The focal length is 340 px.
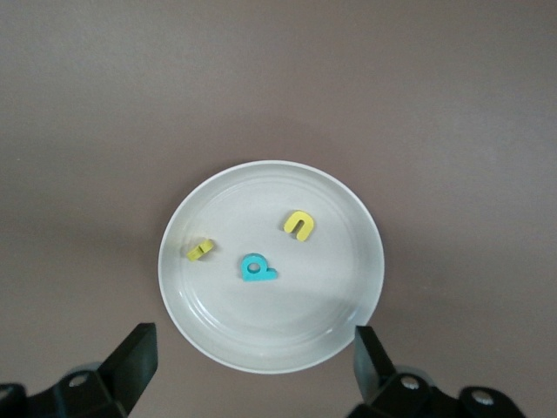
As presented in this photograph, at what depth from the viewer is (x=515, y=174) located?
310mm

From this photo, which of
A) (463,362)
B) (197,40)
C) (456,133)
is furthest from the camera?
(463,362)

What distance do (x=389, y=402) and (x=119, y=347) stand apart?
0.095 m

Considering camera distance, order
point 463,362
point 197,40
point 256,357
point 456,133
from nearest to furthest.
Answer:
1. point 197,40
2. point 456,133
3. point 256,357
4. point 463,362

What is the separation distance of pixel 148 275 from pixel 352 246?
0.194 metres

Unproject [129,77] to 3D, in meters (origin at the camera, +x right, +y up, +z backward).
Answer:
(-0.129, 0.113, -0.285)

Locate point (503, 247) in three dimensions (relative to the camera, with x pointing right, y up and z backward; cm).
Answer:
(21.6, -3.6, -32.4)

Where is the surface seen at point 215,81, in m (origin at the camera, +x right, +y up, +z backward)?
(-0.056, 0.110, -0.287)

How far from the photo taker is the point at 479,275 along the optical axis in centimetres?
32.9

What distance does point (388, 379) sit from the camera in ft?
0.364

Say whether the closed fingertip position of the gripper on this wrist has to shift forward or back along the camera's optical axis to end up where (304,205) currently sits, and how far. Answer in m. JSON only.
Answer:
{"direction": "forward", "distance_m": 0.140}

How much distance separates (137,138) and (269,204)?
0.424ft

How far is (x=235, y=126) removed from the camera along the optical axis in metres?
0.295

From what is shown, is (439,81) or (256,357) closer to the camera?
(439,81)

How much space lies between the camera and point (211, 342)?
319mm

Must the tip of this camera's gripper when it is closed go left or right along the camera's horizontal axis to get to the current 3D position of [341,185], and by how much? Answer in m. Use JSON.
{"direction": "right", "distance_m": 0.061}

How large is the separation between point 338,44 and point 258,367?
303mm

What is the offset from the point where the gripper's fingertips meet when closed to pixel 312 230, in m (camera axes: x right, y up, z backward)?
(0.040, 0.041, -0.146)

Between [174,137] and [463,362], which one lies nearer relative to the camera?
[174,137]

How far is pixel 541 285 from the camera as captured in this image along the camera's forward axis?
0.333 meters

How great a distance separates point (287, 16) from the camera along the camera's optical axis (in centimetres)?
27.9

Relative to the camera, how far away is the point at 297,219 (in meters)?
0.304

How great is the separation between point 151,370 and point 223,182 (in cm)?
17.0

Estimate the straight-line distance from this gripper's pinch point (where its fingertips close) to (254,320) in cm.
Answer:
17.0

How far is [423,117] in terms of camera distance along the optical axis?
298 millimetres

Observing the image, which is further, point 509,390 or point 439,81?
point 509,390

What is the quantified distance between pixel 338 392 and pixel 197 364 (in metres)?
0.148
